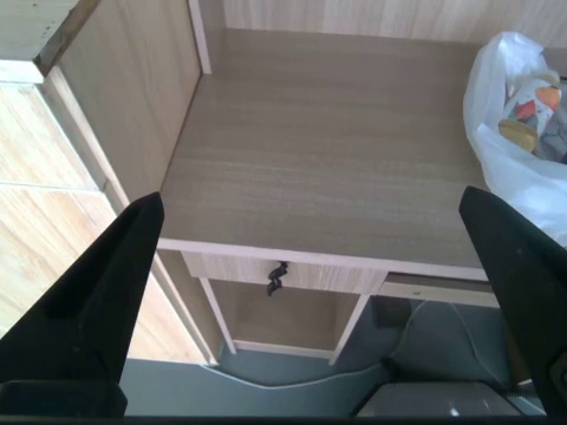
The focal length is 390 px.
Q1. Please tell me the depth of the bag at <540, 188> as seen from the camera. No need to be exact.
A1. around 42 centimeters

Q2. Estimate the distance from the camera to pixel <60, 78>. No need to be exact.
A2. around 29 centimeters

Q3. Camera-to-pixel <203, 301> range? No need to be exact.
A3. around 78 centimeters

Q4. How far does pixel <343, 237> lie from the point of view of this shot? No need to be exact.
A4. around 48 centimeters

Q5. depth of pixel <451, 189>
No need to be exact.
A5. around 53 centimeters

Q6. depth of pixel <271, 220>
No need to be exact.
A6. around 50 centimeters

Q7. Is the distance from the camera to pixel <184, 303> greater than the distance to pixel <367, 302>? Answer yes or no.
A7. no

